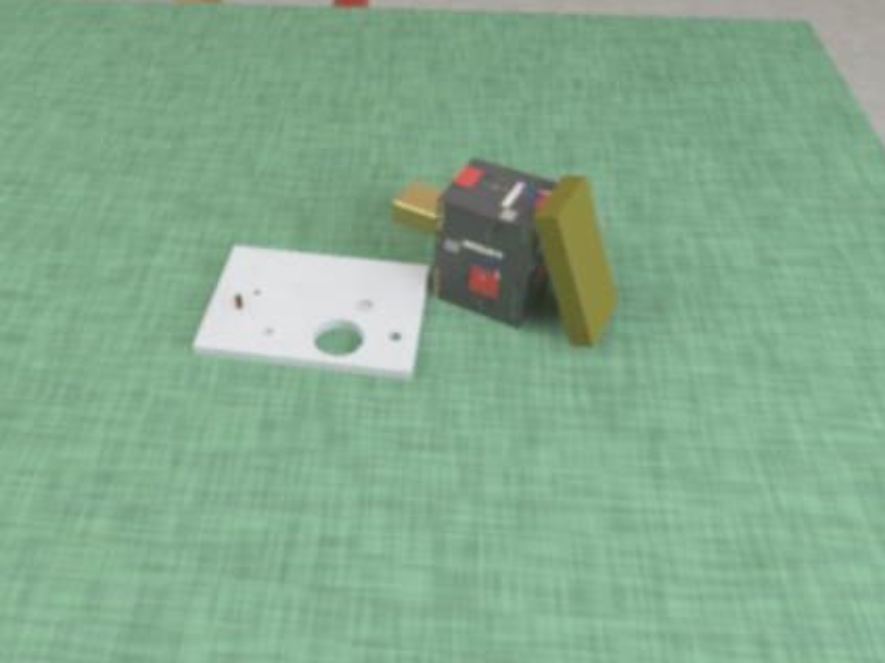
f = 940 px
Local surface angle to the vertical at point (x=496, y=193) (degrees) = 90
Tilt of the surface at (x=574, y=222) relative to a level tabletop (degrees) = 68
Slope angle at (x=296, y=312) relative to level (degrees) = 0
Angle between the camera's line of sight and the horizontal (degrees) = 45
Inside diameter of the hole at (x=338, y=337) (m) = 0.039
